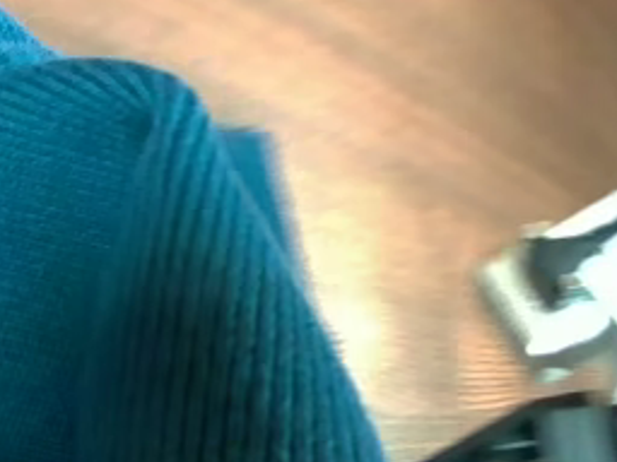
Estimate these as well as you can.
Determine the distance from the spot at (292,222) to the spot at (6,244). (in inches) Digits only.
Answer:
6.1
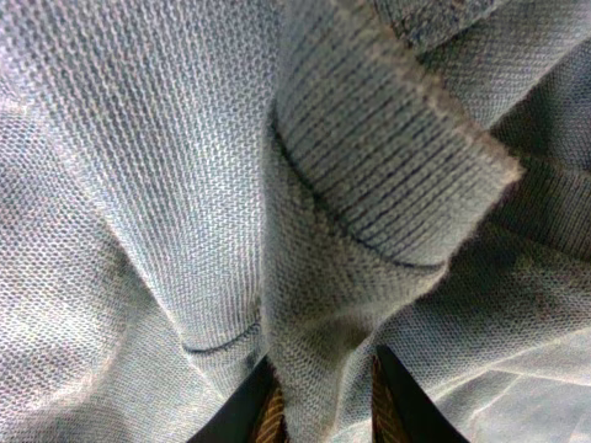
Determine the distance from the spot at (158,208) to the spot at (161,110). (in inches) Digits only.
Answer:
0.8
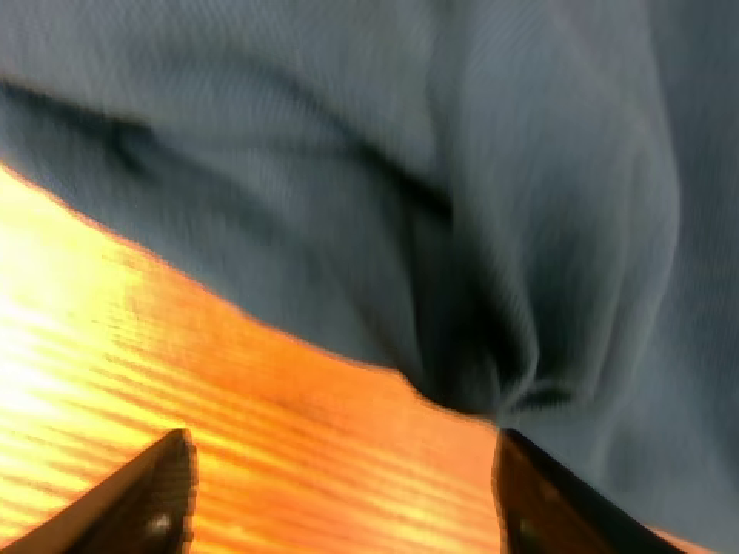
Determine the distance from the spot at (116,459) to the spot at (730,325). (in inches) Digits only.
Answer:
7.7
